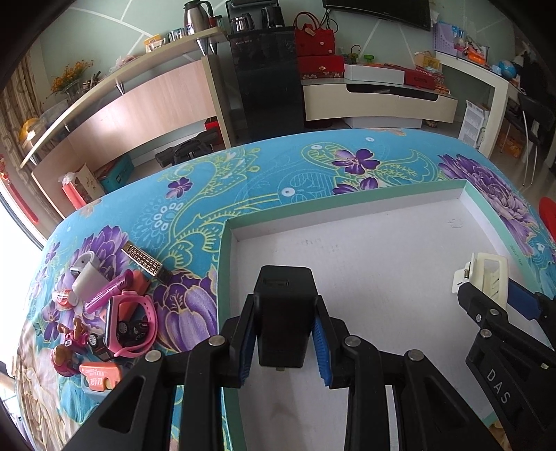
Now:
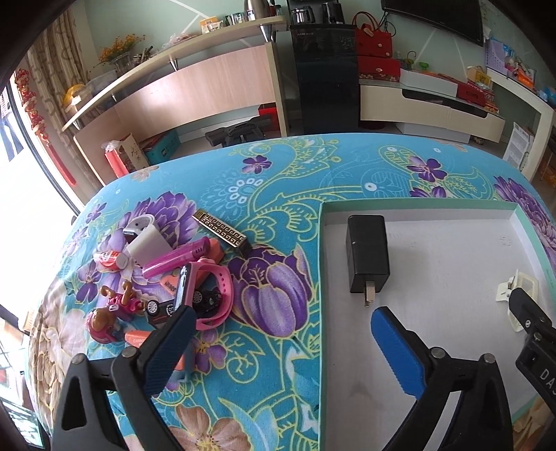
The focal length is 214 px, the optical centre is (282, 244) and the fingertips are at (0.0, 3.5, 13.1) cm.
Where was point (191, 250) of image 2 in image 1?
[116, 284]
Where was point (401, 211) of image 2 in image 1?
[317, 213]
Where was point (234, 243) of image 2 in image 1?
[153, 272]
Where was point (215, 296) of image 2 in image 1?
[139, 325]
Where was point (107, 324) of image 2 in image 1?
[66, 359]
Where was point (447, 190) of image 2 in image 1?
[379, 180]
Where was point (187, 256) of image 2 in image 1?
[115, 290]
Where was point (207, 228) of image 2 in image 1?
[133, 260]
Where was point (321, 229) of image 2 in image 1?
[227, 247]
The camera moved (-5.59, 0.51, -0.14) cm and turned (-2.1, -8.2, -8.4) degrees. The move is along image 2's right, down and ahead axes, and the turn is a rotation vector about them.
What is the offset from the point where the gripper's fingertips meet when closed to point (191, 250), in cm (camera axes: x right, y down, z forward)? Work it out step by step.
Match in image 1: (116, 284)
Lens distortion: too large to triangulate
Estimated depth ≈ 18.1 cm
Right of the camera ≈ -8.1 cm
Down from the camera ≈ 0.5 cm
From the fingertips = (right, down, depth) - fingertips = (-8.1, 0.5, 18.1) - (0.0, 3.5, 13.1) = (-8.1, -3.0, 5.0) cm
Would the fingertips close on that exact spot? no
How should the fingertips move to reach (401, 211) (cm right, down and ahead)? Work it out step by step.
Match in image 1: (317, 213)
Lens distortion: too large to triangulate
Estimated depth ≈ 19.1 cm
Right of the camera ≈ 12.2 cm
Down from the camera ≈ -3.4 cm
From the fingertips = (right, down, depth) - fingertips = (12.2, -3.4, 19.1) - (0.0, 3.5, 13.1) = (12.2, -6.9, 6.0) cm
Would the fingertips close on that exact spot? no
